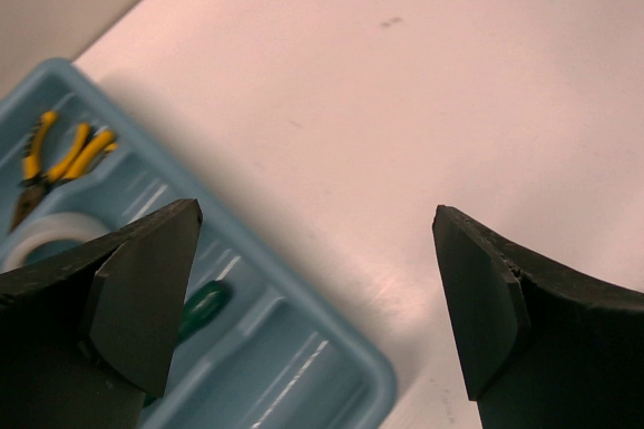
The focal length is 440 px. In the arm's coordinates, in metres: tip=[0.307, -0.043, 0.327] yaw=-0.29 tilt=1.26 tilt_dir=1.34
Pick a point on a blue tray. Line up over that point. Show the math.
Blue tray: pixel (280, 362)
Spot straight below the gripper: (382, 293)
Offset right in the picture ~ -0.100 m
Offset up in the picture ~ -0.065 m
Picture right, in the arm's axes = (cos(yaw), sin(yaw)) = (cos(-0.29), sin(-0.29)) = (0.958, -0.286)
Picture up, in the arm's axes = (-sin(yaw), cos(yaw)) = (0.286, 0.958)
Move = offset right * picture right + offset up * picture up = -0.100 * (0.958, -0.286) + (-0.065) * (0.286, 0.958) = (-0.114, -0.034) m
Goal = tip + move = (0.307, -0.043) + (-0.114, -0.034) = (0.193, -0.077) m
Distance to move = sqrt((-0.114)**2 + (-0.034)**2) = 0.119 m
Lined up before moving (within 0.02 m)? 0.119 >= 0.02, so no
